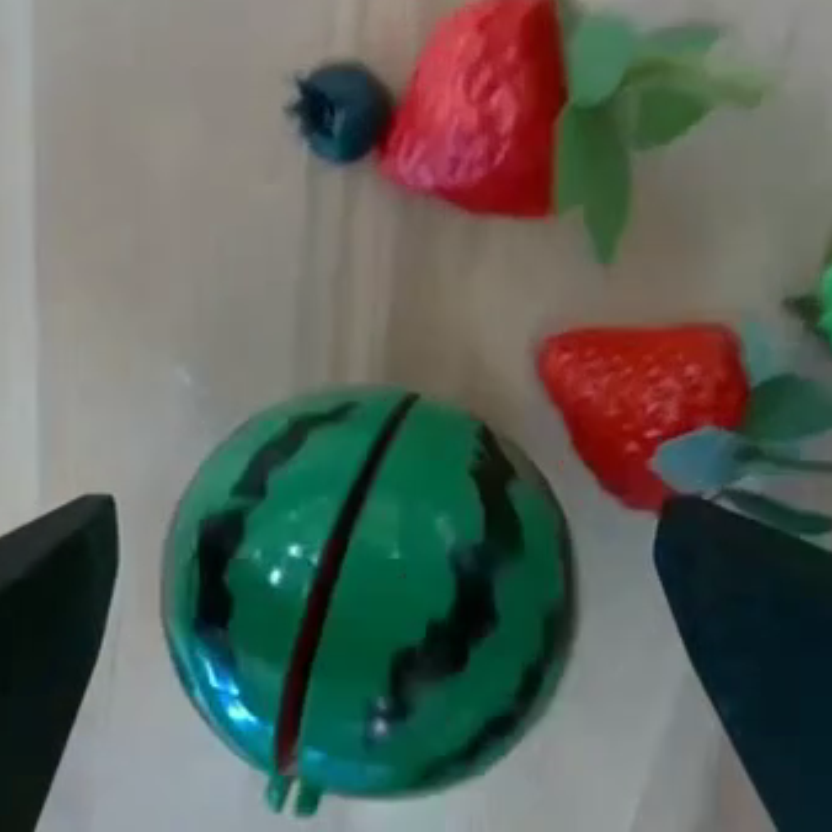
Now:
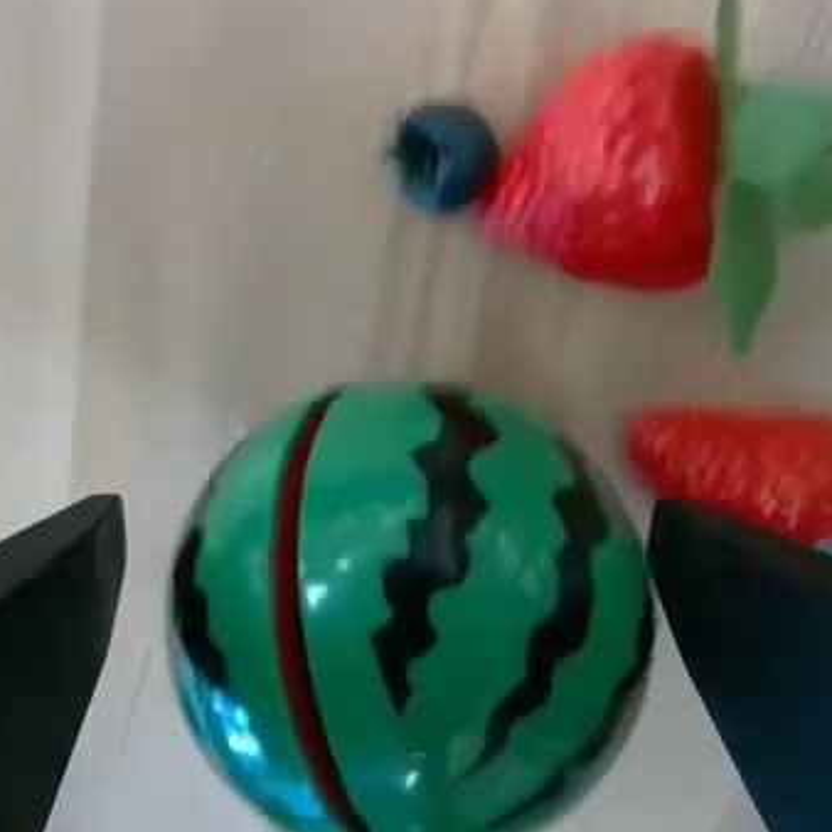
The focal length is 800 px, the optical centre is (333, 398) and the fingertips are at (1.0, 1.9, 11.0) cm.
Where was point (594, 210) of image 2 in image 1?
[462, 146]
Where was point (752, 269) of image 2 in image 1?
[604, 187]
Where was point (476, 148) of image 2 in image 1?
[368, 101]
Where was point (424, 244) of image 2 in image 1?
[335, 193]
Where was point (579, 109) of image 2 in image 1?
[443, 57]
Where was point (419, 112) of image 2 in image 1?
[317, 72]
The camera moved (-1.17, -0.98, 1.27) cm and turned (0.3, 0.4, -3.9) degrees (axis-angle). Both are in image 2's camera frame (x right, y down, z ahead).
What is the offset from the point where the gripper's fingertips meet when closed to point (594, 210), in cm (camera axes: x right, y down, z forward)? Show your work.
In image 1: (462, 146)
Lens distortion: small
With the camera's turn undone = (462, 146) rotated by (-0.3, -0.4, 3.9) degrees = (473, 160)
Shift in x = 473 - 594 = -121 px
Pixels from centre = 473 - 333 = 140 px
Depth = (focal length * move right - pixels from centre * move ahead) / shift = (800 * (-1.17) - 140 * 1.27) / (-121) = (-936 - 177.8) / (-121) = -1113.8 / (-121) = 9.2 cm
Right of the camera = (x - centre x) * depth / focal length = (594 - 333) * 9.2 / 800 = 3.0 cm
Down from the camera = (y - centre y) * depth / focal length = (210 - 398) * 9.2 / 800 = -2.2 cm
From the fingertips = (right, down, depth) - fingertips = (3.0, -2.2, 9.2) - (1.0, 1.9, 11.0) = (2.0, -4.1, -1.8) cm
Is that point where the fingertips would close? no
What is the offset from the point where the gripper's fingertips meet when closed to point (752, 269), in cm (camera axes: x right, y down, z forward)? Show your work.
In image 1: (604, 187)
Lens distortion: small
With the camera's turn undone = (604, 187) rotated by (-0.3, -0.4, 3.9) degrees = (611, 211)
Shift in x = 611 - 752 = -141 px
Pixels from centre = 611 - 333 = 278 px
Depth = (focal length * move right - pixels from centre * move ahead) / shift = (800 * (-1.17) - 278 * 1.27) / (-141) = (-936 - 353.06) / (-141) = -1289.06 / (-141) = 9.1 cm
Right of the camera = (x - centre x) * depth / focal length = (752 - 333) * 9.1 / 800 = 4.8 cm
Down from the camera = (y - centre y) * depth / focal length = (269 - 398) * 9.1 / 800 = -1.5 cm
From the fingertips = (right, down, depth) - fingertips = (4.8, -1.5, 9.1) - (1.0, 1.9, 11.0) = (3.8, -3.4, -1.9) cm
Is that point where the fingertips would close? no
